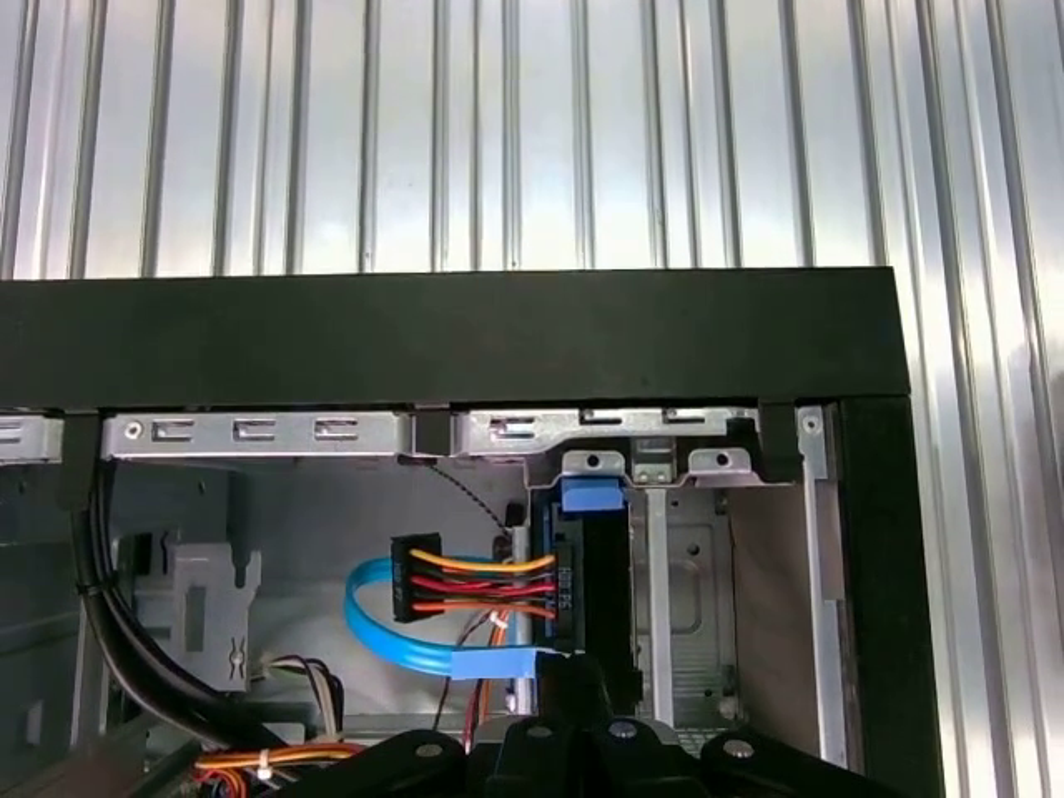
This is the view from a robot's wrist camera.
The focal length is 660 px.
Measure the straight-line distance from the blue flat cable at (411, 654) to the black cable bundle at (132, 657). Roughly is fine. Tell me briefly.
Approximately 10 cm.
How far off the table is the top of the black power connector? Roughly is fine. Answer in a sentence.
Its top is 15 cm up.
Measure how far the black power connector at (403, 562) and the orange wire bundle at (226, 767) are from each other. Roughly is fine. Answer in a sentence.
The distance is about 11 cm.
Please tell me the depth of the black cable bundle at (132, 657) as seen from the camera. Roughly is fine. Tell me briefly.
Maybe 21 cm.
